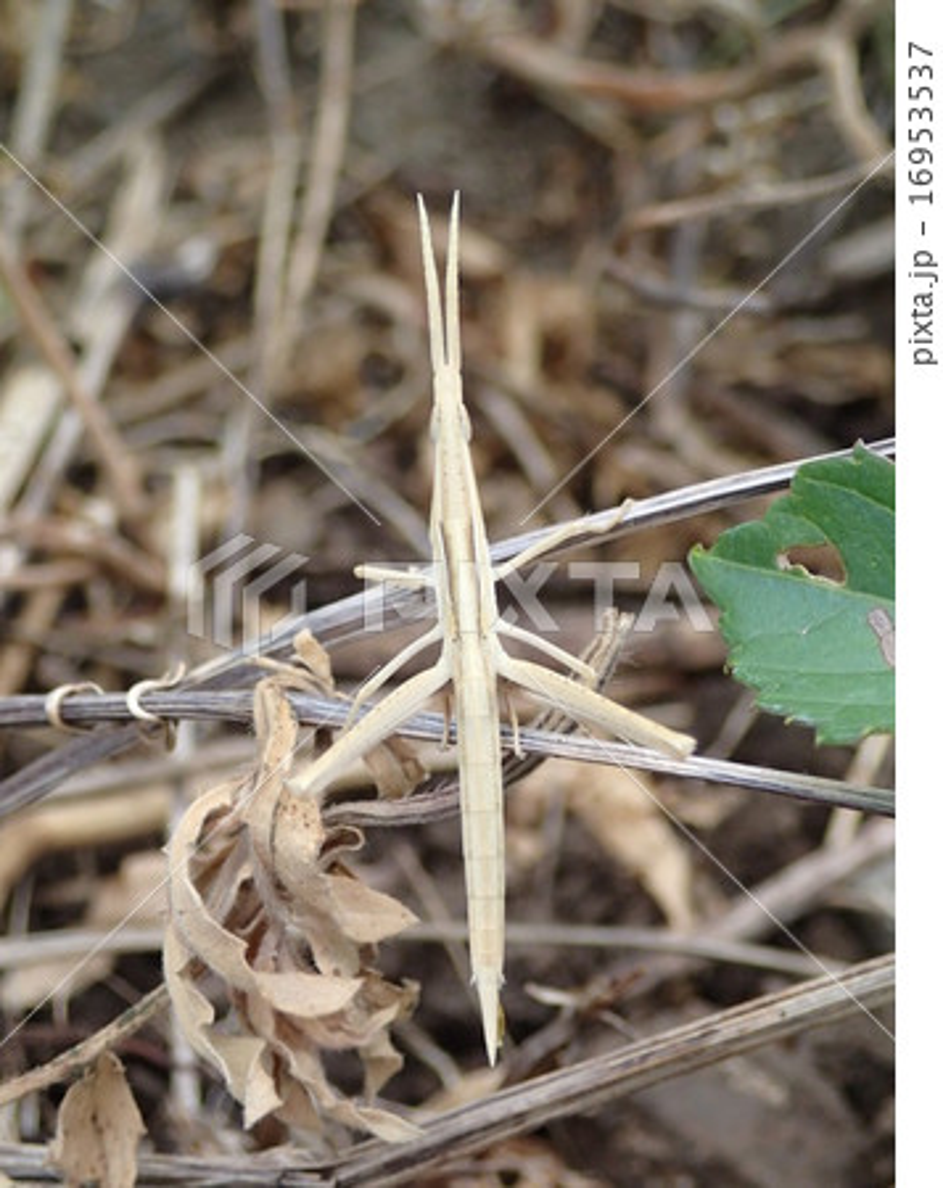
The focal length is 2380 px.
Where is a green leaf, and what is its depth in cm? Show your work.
Position in the image: (809, 611)
Opposite edges: (814, 463), (820, 740)
Span in pixels = sqrt((820 - 814)^2 + (740 - 463)^2) = 277 px
Real span ≈ 1.8 cm
Distance from the camera = focal length * real span / span in pixels = 2380 * 1.8 / 277 = 15.5 cm
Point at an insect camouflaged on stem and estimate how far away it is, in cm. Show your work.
Position in the image: (471, 656)
Opposite edges: (455, 196), (495, 1059)
Span in pixels = sqrt((495 - 455)^2 + (1059 - 196)^2) = 864 px
Real span ≈ 5.6 cm
Distance from the camera = focal length * real span / span in pixels = 2380 * 5.6 / 864 = 15.4 cm
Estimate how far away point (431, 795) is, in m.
0.151
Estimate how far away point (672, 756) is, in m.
0.150
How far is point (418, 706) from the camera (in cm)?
15.2
